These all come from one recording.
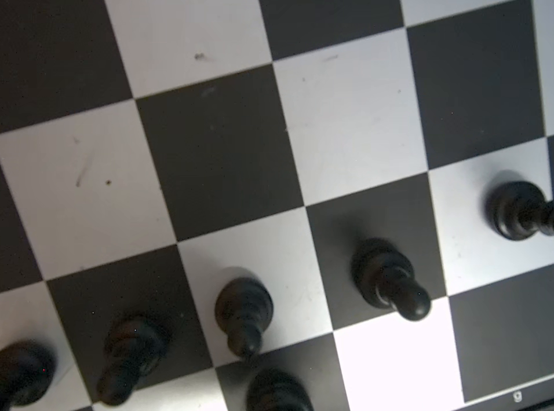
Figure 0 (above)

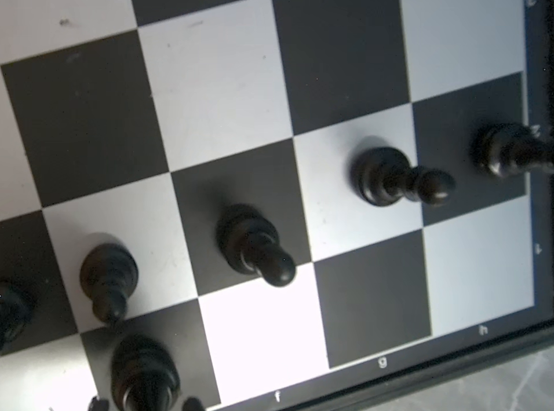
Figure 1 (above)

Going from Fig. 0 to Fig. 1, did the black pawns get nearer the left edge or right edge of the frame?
Left edge.
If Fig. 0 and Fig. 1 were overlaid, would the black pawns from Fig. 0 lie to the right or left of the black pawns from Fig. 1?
Right.
